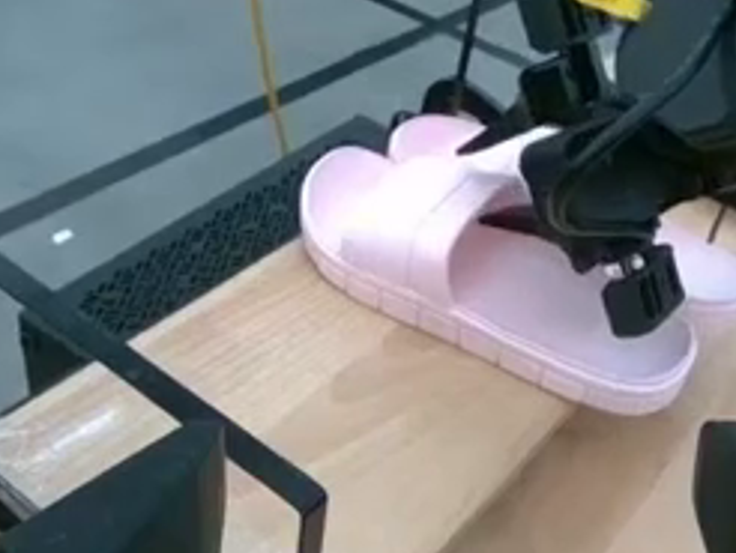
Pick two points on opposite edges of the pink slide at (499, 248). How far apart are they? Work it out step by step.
True size ~ 24.0 cm
Edge pixels: (318, 163), (694, 341)
Size in pixels = sqrt((694 - 318)**2 + (341 - 163)**2) = 416 px
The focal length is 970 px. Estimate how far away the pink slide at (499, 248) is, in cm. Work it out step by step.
Depth = focal length * true size / size in pixels = 970 * 24.0 / 416 = 56.0 cm
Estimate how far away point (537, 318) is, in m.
0.533
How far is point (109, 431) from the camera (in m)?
0.454
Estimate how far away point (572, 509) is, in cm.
51.7
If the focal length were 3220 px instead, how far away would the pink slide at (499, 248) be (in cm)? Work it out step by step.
Depth = focal length * true size / size in pixels = 3220 * 24.0 / 416 = 185.8 cm
